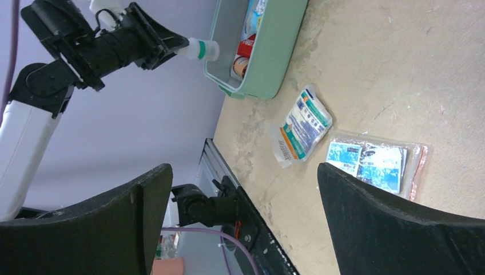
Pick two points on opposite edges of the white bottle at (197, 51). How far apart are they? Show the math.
Physical size ≈ 4.0 cm
Endpoints: (196, 59), (199, 39)
Apparent size = sqrt((199 - 196)^2 + (59 - 39)^2) = 20 px
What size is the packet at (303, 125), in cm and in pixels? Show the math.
Physical size ≈ 11.0 cm
Endpoints: (276, 156), (322, 104)
Apparent size = sqrt((322 - 276)^2 + (156 - 104)^2) = 69 px
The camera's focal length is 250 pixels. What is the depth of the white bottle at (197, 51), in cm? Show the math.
Depth = focal length * physical size / apparent size = 250 * 4.0 / 20 = 50.0 cm
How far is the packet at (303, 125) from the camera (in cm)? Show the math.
Depth = focal length * physical size / apparent size = 250 * 11.0 / 69 = 39.9 cm
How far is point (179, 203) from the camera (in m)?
0.475
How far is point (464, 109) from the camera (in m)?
0.228
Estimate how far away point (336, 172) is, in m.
0.122
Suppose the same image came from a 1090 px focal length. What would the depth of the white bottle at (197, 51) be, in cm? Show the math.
Depth = focal length * physical size / apparent size = 1090 * 4.0 / 20 = 218.0 cm
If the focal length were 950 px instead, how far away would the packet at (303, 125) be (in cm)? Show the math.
Depth = focal length * physical size / apparent size = 950 * 11.0 / 69 = 151.4 cm
